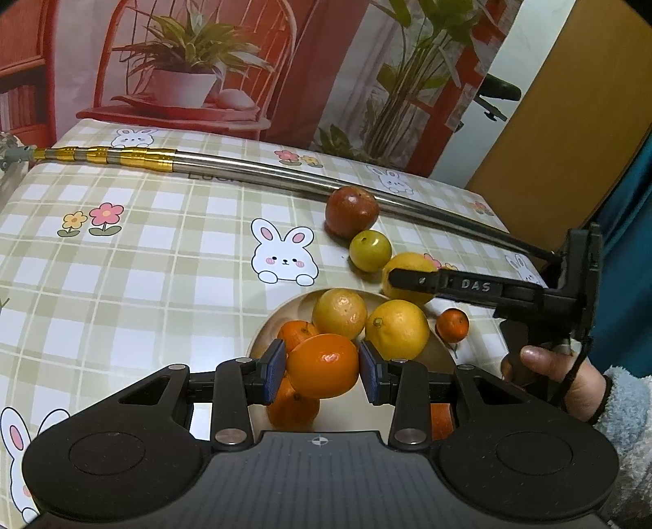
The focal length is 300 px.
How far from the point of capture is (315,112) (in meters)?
0.65

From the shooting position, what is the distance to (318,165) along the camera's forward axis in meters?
0.49

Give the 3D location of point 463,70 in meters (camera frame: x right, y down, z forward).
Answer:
(0.376, -0.536, 0.597)

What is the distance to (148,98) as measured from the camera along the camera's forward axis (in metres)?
0.50

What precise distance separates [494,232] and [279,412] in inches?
20.30

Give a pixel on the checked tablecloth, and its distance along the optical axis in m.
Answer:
[143,261], 0.255 m

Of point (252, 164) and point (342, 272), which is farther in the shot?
point (252, 164)

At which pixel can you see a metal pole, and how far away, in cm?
(285,179), 38.7 cm

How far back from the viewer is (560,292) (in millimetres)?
181

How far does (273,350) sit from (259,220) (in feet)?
0.80

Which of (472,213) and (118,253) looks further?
(472,213)

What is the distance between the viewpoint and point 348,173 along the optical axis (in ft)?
1.66

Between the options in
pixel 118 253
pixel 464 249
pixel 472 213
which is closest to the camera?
pixel 118 253

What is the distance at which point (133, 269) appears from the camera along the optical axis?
0.24 metres

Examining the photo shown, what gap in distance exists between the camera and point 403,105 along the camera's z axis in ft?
2.19

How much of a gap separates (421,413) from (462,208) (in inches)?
24.04

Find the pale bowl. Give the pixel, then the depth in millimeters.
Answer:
(261, 338), 223 millimeters

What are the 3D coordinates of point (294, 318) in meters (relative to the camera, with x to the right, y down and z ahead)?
(-0.021, 0.037, 0.254)

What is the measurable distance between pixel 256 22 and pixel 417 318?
0.61 meters

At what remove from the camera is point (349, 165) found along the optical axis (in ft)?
1.75
